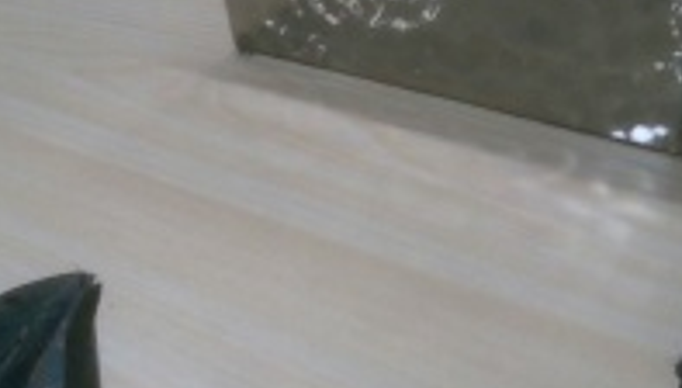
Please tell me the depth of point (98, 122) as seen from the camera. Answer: 343 mm
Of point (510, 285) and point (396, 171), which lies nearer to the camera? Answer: point (510, 285)
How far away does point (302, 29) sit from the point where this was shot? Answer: 345 mm
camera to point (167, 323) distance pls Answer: 238 mm
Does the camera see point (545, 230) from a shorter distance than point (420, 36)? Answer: yes
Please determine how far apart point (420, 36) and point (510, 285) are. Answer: 119 mm
